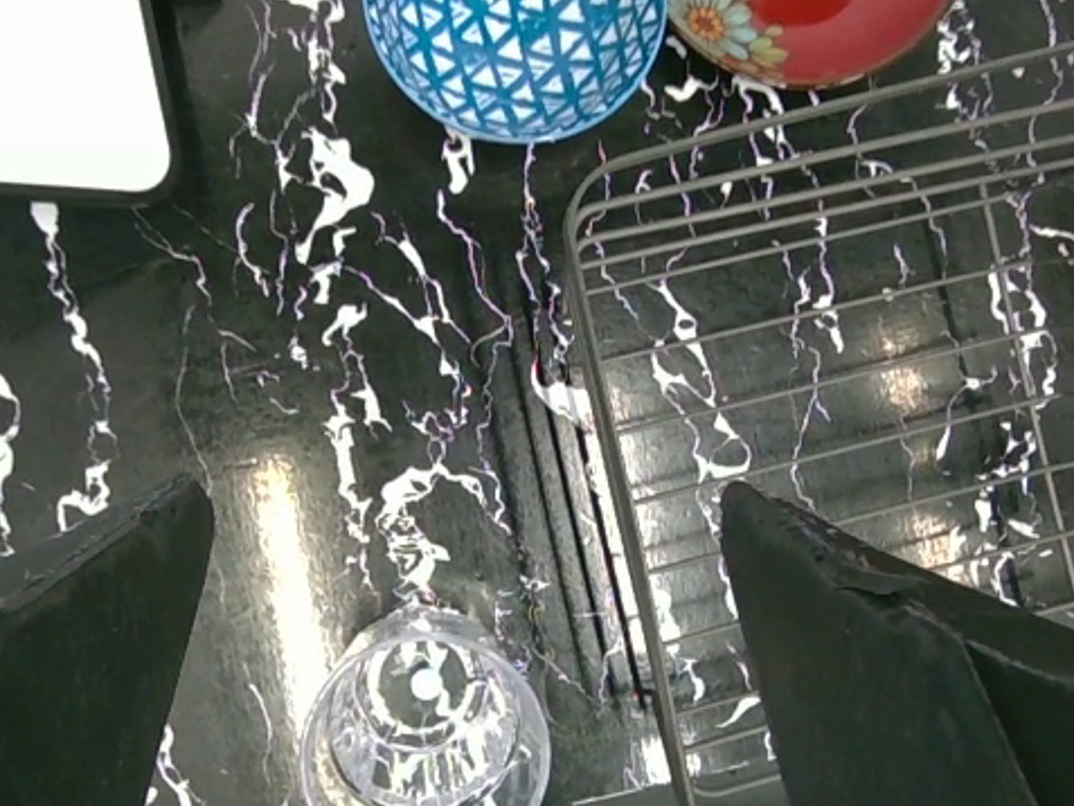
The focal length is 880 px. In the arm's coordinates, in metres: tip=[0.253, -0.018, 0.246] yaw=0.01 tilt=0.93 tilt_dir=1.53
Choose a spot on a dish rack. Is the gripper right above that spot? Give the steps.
Dish rack: at (906, 305)
Spot straight below the gripper: (431, 460)
Offset right in the picture ~ 0.217 m
Offset up in the picture ~ 0.074 m
Picture right, in the arm's axes = (cos(yaw), sin(yaw)) = (cos(0.01), sin(0.01)) = (1.000, 0.010)
Picture up, in the arm's axes = (-sin(yaw), cos(yaw)) = (-0.010, 1.000)
Move = offset right * picture right + offset up * picture up = 0.217 * (1.000, 0.010) + 0.074 * (-0.010, 1.000) = (0.216, 0.076) m
New position = tip + move = (0.253, -0.018) + (0.216, 0.076) = (0.469, 0.058) m
Distance to move = sqrt(0.216**2 + 0.076**2) = 0.229 m
Lined up (within 0.02 m)? 0.229 >= 0.02, so no
